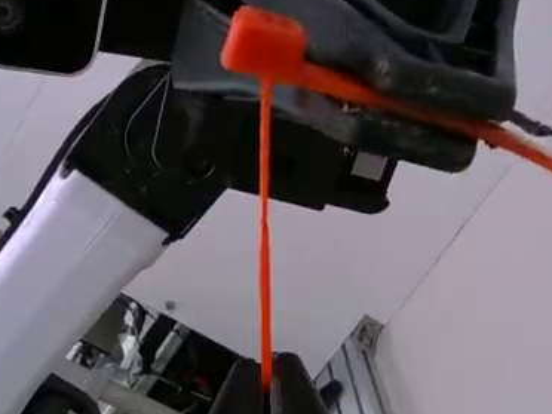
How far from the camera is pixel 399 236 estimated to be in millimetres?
846

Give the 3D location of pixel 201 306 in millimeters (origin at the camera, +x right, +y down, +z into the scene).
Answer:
(-112, 147, 875)

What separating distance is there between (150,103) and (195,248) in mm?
638

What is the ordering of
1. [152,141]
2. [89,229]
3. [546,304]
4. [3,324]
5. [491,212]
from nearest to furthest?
1. [152,141]
2. [89,229]
3. [3,324]
4. [546,304]
5. [491,212]

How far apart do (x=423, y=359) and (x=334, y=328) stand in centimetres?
16.4

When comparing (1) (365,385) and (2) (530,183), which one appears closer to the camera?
(2) (530,183)

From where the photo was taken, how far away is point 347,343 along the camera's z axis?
899mm

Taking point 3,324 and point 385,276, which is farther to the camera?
point 385,276

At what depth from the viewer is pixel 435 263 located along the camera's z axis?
2.832 feet

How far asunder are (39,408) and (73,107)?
0.485 metres

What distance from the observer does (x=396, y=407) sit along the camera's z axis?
77.1cm

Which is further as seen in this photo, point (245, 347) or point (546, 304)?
point (245, 347)

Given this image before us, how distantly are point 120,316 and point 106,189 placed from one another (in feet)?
6.309

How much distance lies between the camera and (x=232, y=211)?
2.695ft

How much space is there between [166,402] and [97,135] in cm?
179.9

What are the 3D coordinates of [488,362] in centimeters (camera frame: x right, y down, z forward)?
(23.8, 17.4, 66.3)

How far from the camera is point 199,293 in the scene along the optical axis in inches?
34.09

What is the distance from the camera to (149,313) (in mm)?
1901

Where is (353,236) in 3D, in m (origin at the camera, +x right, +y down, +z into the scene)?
(0.111, 0.042, 0.843)

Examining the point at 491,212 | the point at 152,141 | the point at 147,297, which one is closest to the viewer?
the point at 152,141

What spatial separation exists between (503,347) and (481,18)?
625mm

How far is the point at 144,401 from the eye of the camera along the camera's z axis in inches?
46.63

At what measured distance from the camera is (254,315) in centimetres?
88.3
